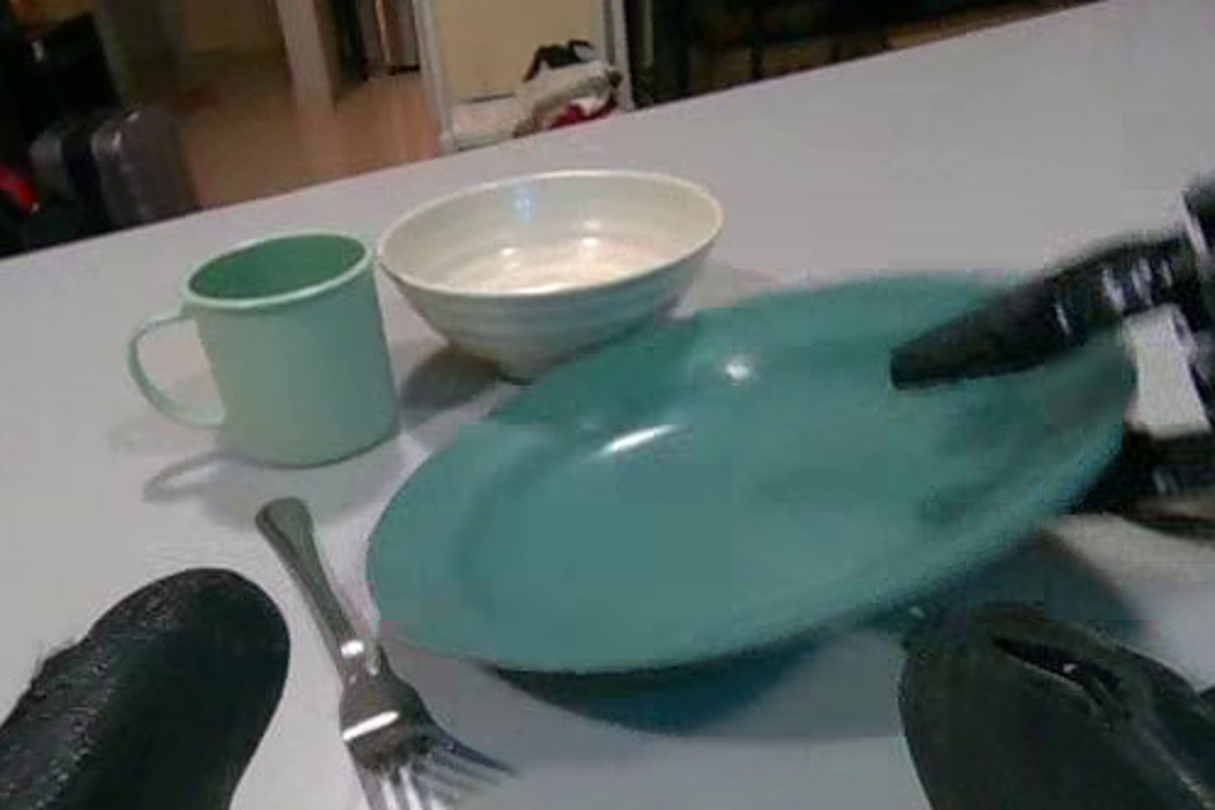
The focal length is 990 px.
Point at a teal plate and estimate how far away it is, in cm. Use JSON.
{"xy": [723, 486], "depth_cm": 34.5}
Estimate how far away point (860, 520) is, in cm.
31.1
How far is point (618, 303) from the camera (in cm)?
37.5
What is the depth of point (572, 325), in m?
0.38
